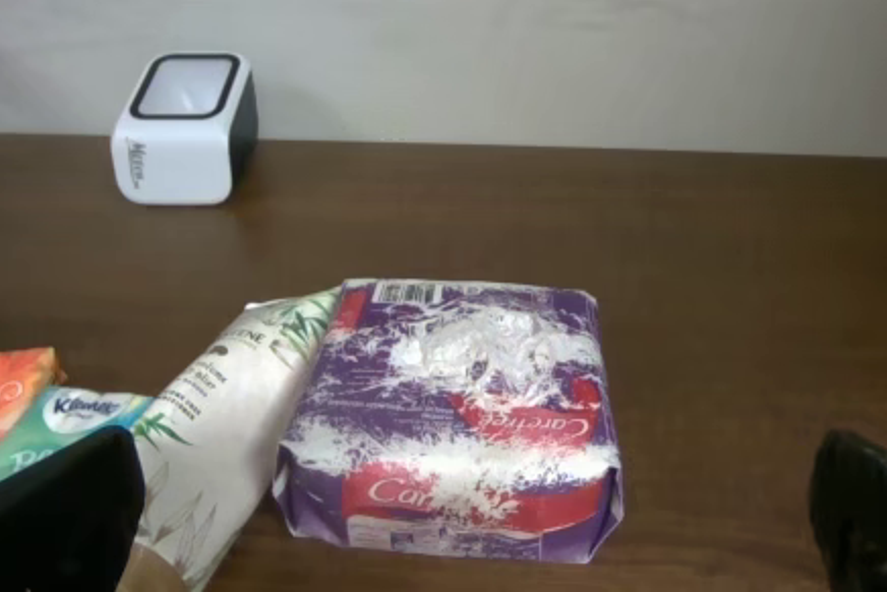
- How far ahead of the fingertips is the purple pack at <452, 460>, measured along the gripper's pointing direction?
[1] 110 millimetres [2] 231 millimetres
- [1] 110 millimetres
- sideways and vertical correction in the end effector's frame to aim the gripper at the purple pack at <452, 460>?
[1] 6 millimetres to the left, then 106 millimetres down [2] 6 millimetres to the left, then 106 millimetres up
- [1] 6 millimetres to the left, then 106 millimetres down
